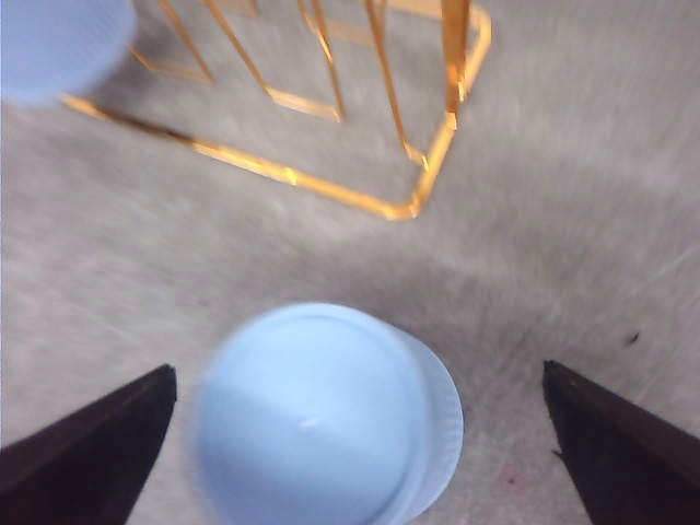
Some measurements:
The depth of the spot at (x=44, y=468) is 8 centimetres.
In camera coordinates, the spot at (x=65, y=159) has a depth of 28 centimetres.
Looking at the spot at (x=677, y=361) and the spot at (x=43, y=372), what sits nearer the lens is the spot at (x=677, y=361).
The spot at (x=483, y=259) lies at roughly 23 centimetres from the camera.
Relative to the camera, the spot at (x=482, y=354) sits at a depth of 22 centimetres.
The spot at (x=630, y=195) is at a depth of 23 centimetres.
